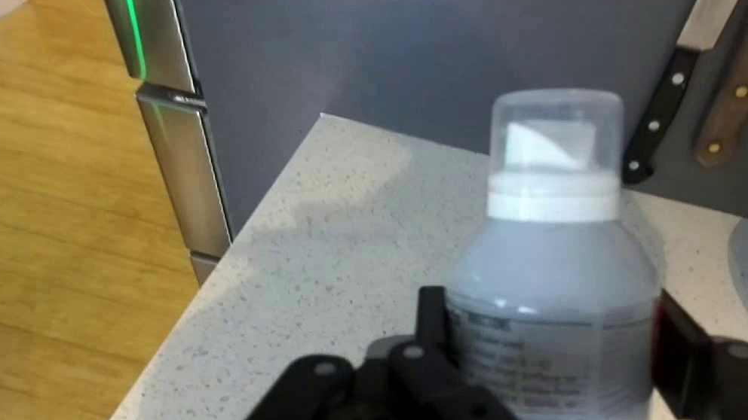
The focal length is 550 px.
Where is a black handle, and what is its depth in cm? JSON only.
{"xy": [670, 88], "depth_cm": 37.0}
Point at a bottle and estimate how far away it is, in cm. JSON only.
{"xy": [553, 284], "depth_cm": 12.6}
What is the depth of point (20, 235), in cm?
139.1
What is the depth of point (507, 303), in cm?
12.7
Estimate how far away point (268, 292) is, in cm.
34.8
